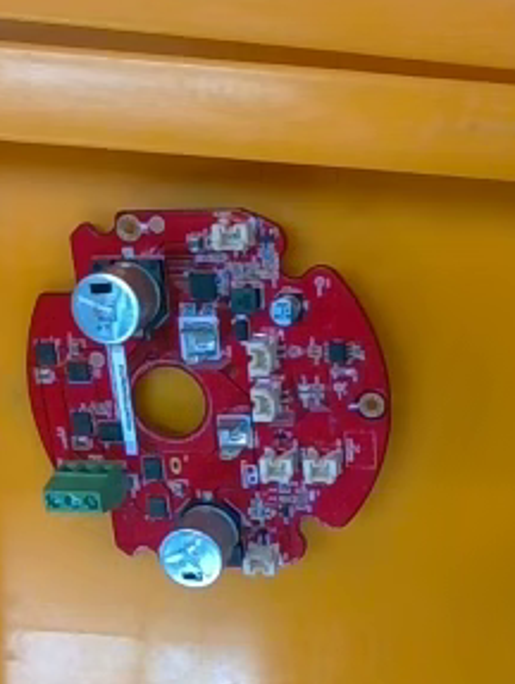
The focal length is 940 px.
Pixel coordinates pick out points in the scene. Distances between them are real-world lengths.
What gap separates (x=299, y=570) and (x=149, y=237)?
9.7 cm

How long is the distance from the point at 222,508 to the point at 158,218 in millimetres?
72

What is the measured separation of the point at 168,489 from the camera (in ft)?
0.783

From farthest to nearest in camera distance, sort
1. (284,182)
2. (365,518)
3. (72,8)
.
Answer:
(365,518), (284,182), (72,8)

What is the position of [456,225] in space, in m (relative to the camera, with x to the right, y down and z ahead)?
(0.047, -0.027, 0.221)

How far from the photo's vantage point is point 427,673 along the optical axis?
25.7 cm

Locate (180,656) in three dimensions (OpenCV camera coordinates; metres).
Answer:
(-0.022, 0.090, 0.263)

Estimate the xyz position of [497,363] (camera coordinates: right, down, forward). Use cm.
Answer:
(5.9, 0.5, 22.9)

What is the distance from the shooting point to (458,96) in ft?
0.507

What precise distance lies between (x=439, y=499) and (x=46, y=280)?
0.113m

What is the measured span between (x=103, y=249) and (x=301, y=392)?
0.056 m

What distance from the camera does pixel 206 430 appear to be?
0.231 m

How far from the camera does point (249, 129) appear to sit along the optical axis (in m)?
0.159

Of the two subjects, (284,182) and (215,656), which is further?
(215,656)

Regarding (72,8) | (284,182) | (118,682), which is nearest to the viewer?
(72,8)

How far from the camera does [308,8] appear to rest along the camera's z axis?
153 mm

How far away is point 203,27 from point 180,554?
4.80 inches

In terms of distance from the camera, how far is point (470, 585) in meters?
0.248

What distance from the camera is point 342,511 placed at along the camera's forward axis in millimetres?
229

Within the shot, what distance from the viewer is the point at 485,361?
230 millimetres

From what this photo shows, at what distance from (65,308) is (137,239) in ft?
0.084

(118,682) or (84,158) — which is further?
(118,682)

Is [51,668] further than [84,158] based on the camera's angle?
Yes
